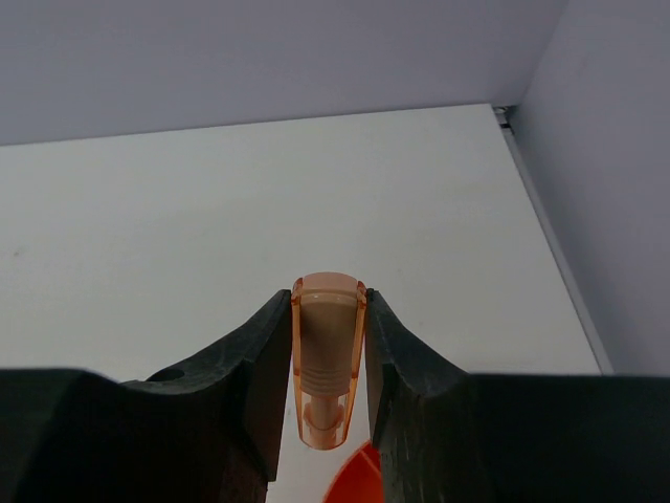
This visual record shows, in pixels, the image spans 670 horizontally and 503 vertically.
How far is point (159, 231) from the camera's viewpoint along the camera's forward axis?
410mm

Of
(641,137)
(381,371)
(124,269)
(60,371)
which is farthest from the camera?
(124,269)

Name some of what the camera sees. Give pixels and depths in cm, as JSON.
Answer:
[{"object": "peach marker", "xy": [329, 357], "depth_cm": 14.4}]

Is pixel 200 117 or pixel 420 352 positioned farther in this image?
pixel 200 117

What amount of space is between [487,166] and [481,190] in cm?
3.6

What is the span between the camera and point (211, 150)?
46.1cm

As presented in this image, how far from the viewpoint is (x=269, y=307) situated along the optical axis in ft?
0.405

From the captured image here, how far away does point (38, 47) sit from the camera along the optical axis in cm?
37.0

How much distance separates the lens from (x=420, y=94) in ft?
1.572

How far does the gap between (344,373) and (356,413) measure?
8.01 inches

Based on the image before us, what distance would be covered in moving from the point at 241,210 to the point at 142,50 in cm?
17.5

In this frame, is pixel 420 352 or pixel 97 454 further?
pixel 420 352

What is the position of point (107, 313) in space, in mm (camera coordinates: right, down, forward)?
(-214, 59, 368)

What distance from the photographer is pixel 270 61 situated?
41.4 cm

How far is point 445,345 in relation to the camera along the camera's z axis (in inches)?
14.09

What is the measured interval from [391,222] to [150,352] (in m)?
0.252

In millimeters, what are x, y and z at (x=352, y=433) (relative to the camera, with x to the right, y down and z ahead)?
(6, 146, 323)

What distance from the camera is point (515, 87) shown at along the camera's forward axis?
1.589 ft
